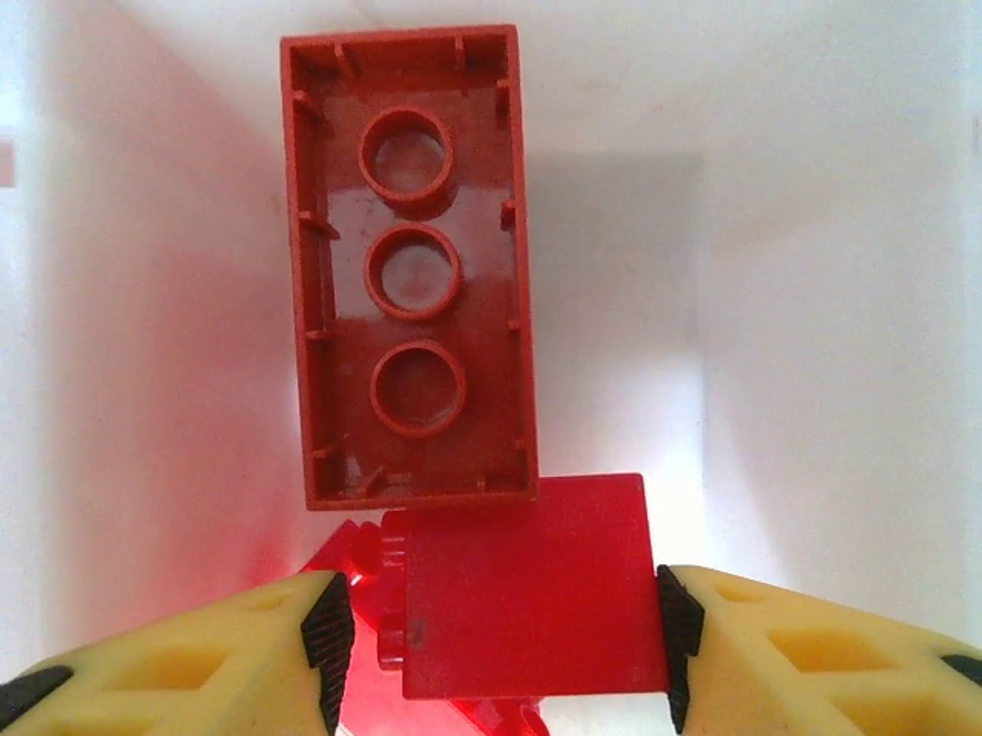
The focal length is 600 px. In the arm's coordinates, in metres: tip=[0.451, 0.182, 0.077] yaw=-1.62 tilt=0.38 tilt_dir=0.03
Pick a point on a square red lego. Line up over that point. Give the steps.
Square red lego: at (530, 591)
Going straight down, the gripper lands at: (503, 595)
Offset right in the picture ≈ 0.005 m
Offset up in the picture ≈ 0.003 m
Picture right, in the arm's axes = (cos(yaw), sin(yaw)) = (cos(-1.62), sin(-1.62)) = (-0.049, -0.999)
Picture up, in the arm's axes = (-sin(yaw), cos(yaw)) = (0.999, -0.049)
Move = offset right * picture right + offset up * picture up = 0.005 * (-0.049, -0.999) + 0.003 * (0.999, -0.049) = (0.003, -0.005) m
New position = tip + move = (0.451, 0.182) + (0.003, -0.005) = (0.454, 0.177) m
Length of the move = sqrt(0.003^2 + (-0.005)^2) = 0.006 m
Lined up before moving (within 0.02 m)? 0.006 < 0.02, so yes
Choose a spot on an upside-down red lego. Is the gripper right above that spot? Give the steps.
Upside-down red lego: at (411, 259)
Going straight down, the gripper lands at: (503, 595)
Offset right in the picture ≈ -0.013 m
Offset up in the picture ≈ 0.052 m
Picture right, in the arm's axes = (cos(yaw), sin(yaw)) = (cos(-1.62), sin(-1.62)) = (-0.049, -0.999)
Picture up, in the arm's axes = (-sin(yaw), cos(yaw)) = (0.999, -0.049)
Move = offset right * picture right + offset up * picture up = -0.013 * (-0.049, -0.999) + 0.052 * (0.999, -0.049) = (0.053, 0.010) m
New position = tip + move = (0.451, 0.182) + (0.053, 0.010) = (0.504, 0.192) m
Length of the move = sqrt(0.053^2 + 0.010^2) = 0.054 m
Lined up (within 0.02 m)? 0.054 >= 0.02, so no
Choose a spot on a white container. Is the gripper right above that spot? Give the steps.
White container: at (829, 307)
Going straight down, the gripper lands at: (503, 595)
Offset right in the picture ≈ 0.081 m
Offset up in the picture ≈ 0.046 m
Picture right, in the arm's axes = (cos(yaw), sin(yaw)) = (cos(-1.62), sin(-1.62)) = (-0.049, -0.999)
Picture up, in the arm's axes = (-sin(yaw), cos(yaw)) = (0.999, -0.049)
Move = offset right * picture right + offset up * picture up = 0.081 * (-0.049, -0.999) + 0.046 * (0.999, -0.049) = (0.042, -0.083) m
New position = tip + move = (0.451, 0.182) + (0.042, -0.083) = (0.493, 0.099) m
Length of the move = sqrt(0.042^2 + (-0.083)^2) = 0.093 m
Lined up (within 0.02 m)? 0.093 >= 0.02, so no
